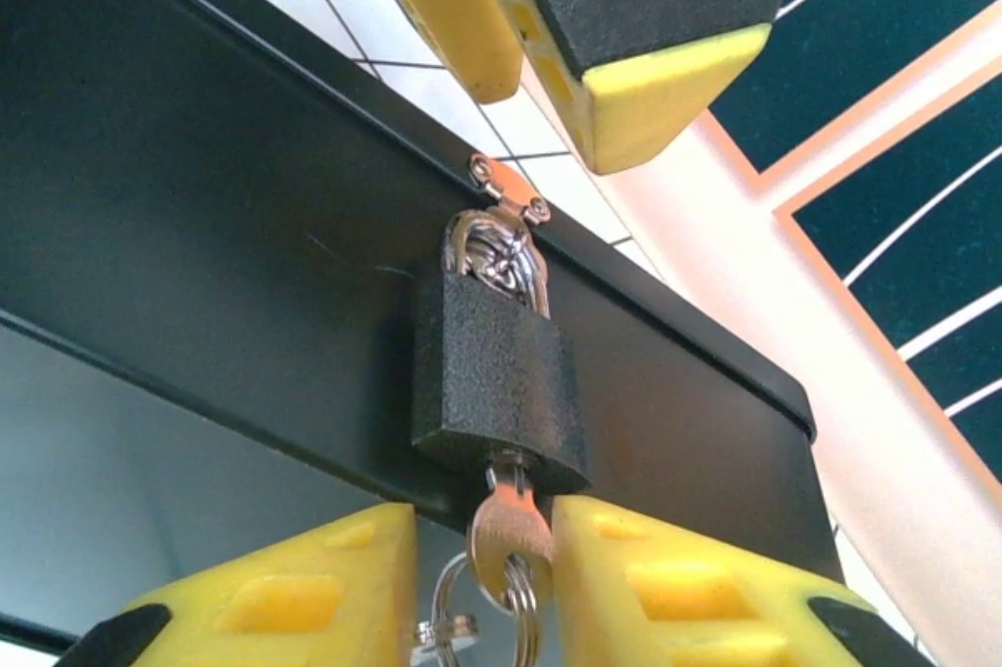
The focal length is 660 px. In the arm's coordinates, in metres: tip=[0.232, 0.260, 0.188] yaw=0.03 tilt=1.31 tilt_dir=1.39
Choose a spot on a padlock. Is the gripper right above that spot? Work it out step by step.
Padlock: pixel (494, 386)
Spot straight below the gripper: (482, 533)
Gap right in the picture ≈ -0.005 m
Gap up in the picture ≈ 0.018 m
Picture right, in the arm's axes = (cos(yaw), sin(yaw)) = (cos(0.03), sin(0.03)) = (1.000, 0.030)
Picture up, in the arm's axes = (-sin(yaw), cos(yaw)) = (-0.030, 1.000)
Move = gap right × picture right + gap up × picture up = -0.005 × (1.000, 0.030) + 0.018 × (-0.030, 1.000) = (-0.006, 0.018) m
Target = tip + move = (0.232, 0.260) + (-0.006, 0.018) = (0.226, 0.278) m
Length of the move = √((-0.006)² + 0.018²) = 0.019 m
Lined up (within 0.02 m)? 0.019 < 0.02, so yes
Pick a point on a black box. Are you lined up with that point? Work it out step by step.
Black box: pixel (187, 202)
Spot straight below the gripper: (482, 533)
Gap right in the picture ≈ -0.053 m
Gap up in the picture ≈ 0.039 m
Picture right, in the arm's axes = (cos(yaw), sin(yaw)) = (cos(0.03), sin(0.03)) = (1.000, 0.030)
Picture up, in the arm's axes = (-sin(yaw), cos(yaw)) = (-0.030, 1.000)
Move = gap right × picture right + gap up × picture up = -0.053 × (1.000, 0.030) + 0.039 × (-0.030, 1.000) = (-0.054, 0.037) m
Target = tip + move = (0.232, 0.260) + (-0.054, 0.037) = (0.178, 0.297) m
Length of the move = √((-0.054)² + 0.037²) = 0.065 m
Lined up (within 0.02 m)? 0.065 ≥ 0.02, so no
